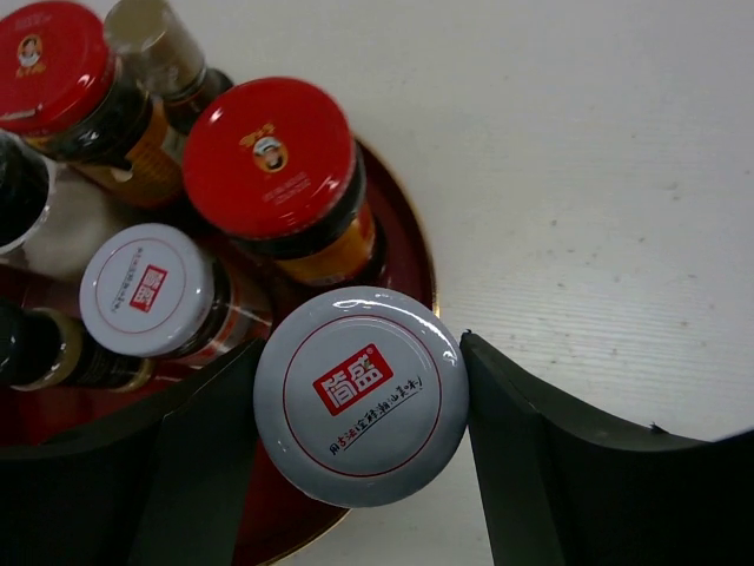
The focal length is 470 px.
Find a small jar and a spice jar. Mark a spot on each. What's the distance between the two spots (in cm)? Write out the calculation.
Small jar: at (156, 297), depth ≈ 20.7 cm
Spice jar: at (273, 165), depth ≈ 17.0 cm
Gap across the image ≈ 7.9 cm
Depth gap = 20.7 - 17.0 = 3.7 cm
Total distance = sqrt(gap across the image^2 + depth gap^2) = sqrt(7.9^2 + 3.7^2) = 8.7 cm
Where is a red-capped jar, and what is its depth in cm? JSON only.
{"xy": [72, 100], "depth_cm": 19.1}
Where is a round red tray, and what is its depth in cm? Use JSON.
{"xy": [280, 521], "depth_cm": 26.5}
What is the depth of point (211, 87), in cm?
20.3
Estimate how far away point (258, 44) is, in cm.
35.8
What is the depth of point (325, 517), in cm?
25.1
